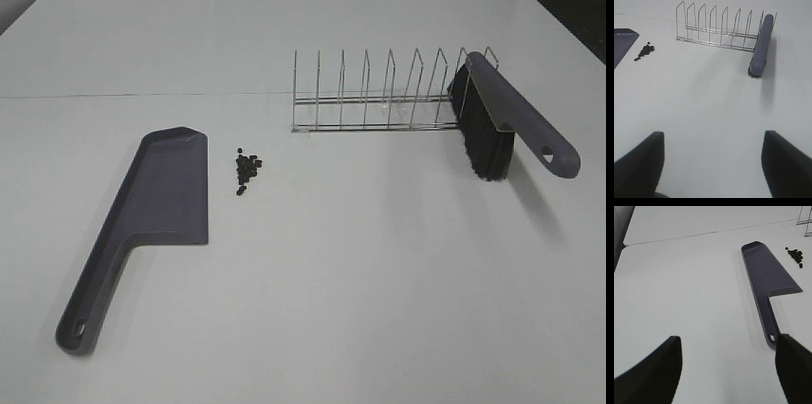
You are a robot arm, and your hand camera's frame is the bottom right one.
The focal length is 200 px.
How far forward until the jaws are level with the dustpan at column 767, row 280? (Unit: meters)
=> 0.362 meters.
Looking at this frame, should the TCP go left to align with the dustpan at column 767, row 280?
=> No.
